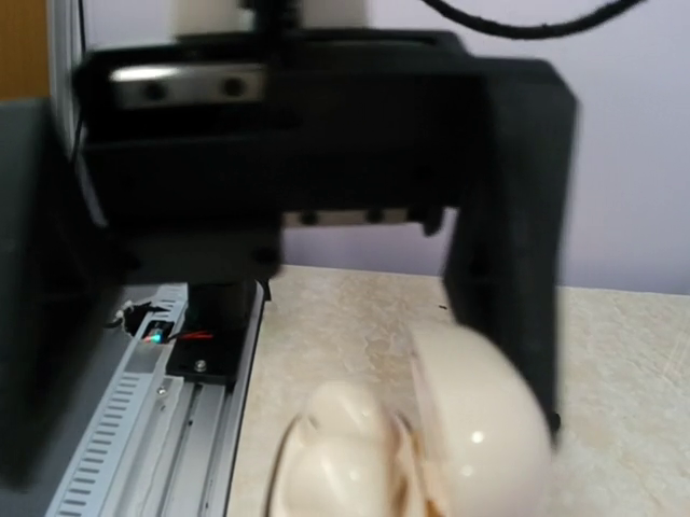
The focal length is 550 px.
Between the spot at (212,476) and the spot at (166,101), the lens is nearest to the spot at (166,101).
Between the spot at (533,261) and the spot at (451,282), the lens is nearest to the spot at (533,261).
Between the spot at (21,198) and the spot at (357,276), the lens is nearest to the spot at (21,198).
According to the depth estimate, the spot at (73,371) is 5 in from the camera.
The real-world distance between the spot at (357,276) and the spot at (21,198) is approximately 26 in.
